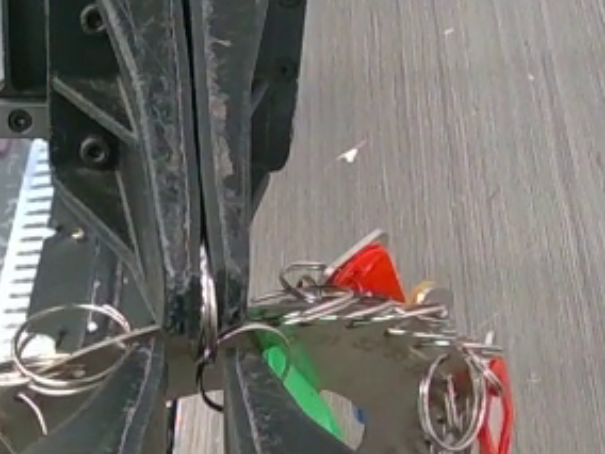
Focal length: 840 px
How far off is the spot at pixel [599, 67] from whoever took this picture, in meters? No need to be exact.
~0.56 meters
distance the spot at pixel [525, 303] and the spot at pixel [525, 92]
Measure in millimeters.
~154 millimeters
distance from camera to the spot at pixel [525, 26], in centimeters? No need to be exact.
~59 centimeters
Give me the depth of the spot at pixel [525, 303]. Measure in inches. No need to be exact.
~19 inches
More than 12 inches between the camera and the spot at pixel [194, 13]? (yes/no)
no
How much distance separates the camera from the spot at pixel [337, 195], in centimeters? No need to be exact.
~54 centimeters
